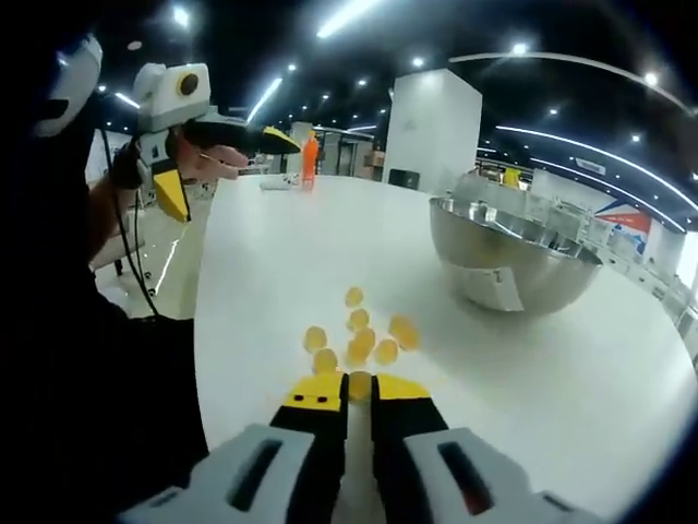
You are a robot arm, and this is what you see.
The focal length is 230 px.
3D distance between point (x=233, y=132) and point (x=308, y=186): 62.2cm
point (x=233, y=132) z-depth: 19.9cm
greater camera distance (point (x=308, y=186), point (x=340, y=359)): point (x=308, y=186)
